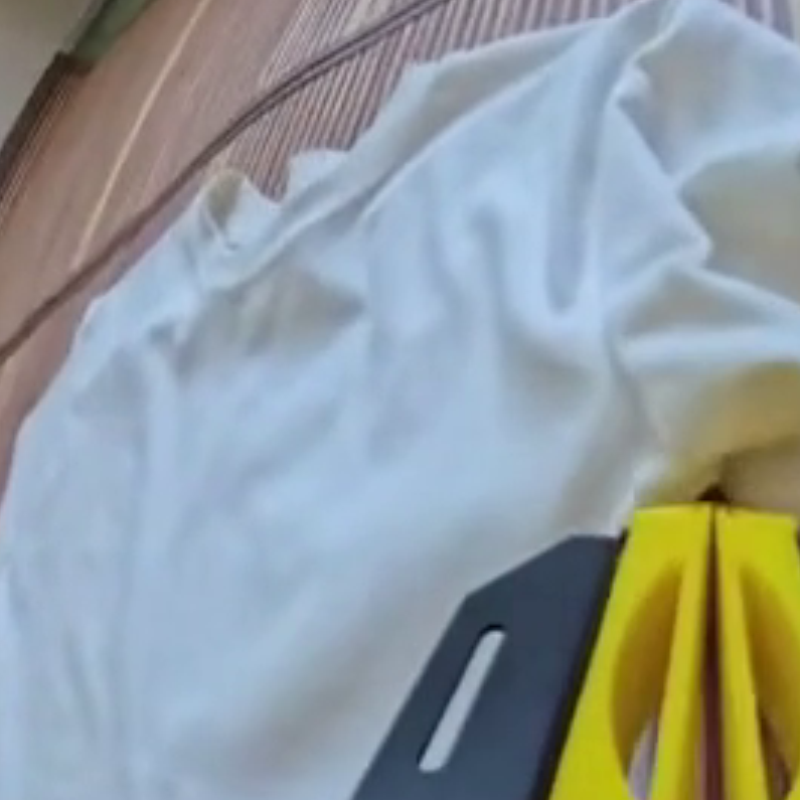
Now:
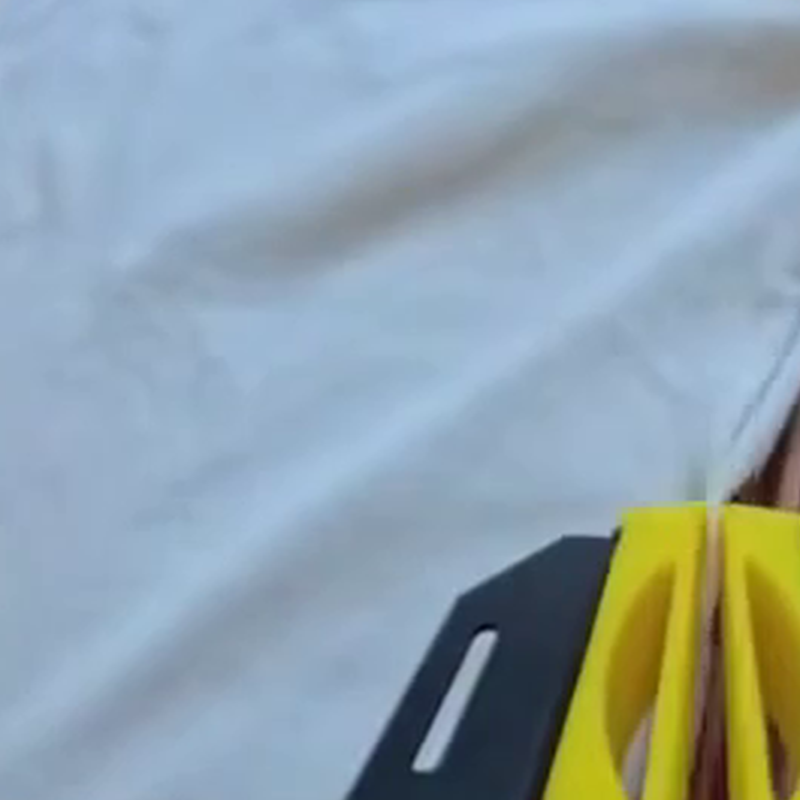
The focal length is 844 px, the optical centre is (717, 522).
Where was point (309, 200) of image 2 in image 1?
[250, 715]
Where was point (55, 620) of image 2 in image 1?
out of view
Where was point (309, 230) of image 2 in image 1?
[255, 748]
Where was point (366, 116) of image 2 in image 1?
[276, 621]
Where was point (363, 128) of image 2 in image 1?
[275, 635]
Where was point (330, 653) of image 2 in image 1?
out of view
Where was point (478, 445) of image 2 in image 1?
out of view
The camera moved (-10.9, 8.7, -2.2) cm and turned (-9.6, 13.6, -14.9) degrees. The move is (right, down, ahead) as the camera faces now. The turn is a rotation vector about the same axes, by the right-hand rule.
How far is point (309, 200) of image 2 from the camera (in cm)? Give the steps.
In image 1: (250, 715)
Lens distortion: too large to triangulate
Depth ≈ 27.2 cm
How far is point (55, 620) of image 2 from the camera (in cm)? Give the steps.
In image 1: out of view, so can't triangulate
Depth ≈ 25.9 cm
